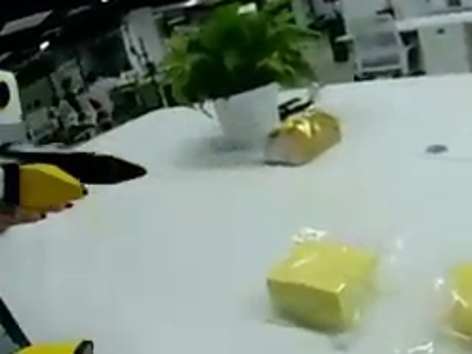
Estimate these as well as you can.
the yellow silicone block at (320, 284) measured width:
3.6 inches
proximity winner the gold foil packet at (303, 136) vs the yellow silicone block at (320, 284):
The yellow silicone block
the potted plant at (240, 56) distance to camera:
32.2 inches
